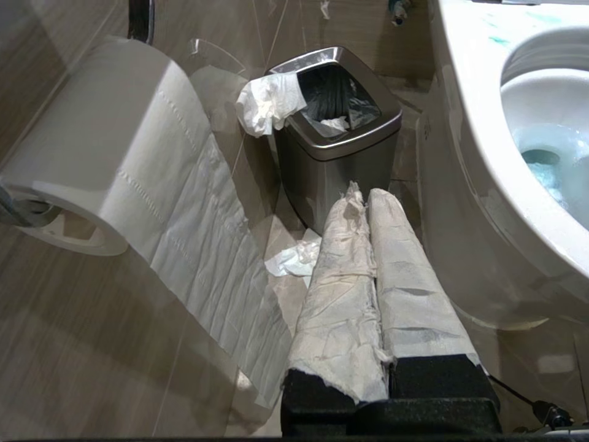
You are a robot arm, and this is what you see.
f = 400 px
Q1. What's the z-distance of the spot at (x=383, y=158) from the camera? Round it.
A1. 70 cm.

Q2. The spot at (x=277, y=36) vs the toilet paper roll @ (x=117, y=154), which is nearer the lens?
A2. The toilet paper roll @ (x=117, y=154).

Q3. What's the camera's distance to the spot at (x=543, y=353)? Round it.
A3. 75 cm.

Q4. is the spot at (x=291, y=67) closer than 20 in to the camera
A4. Nope.

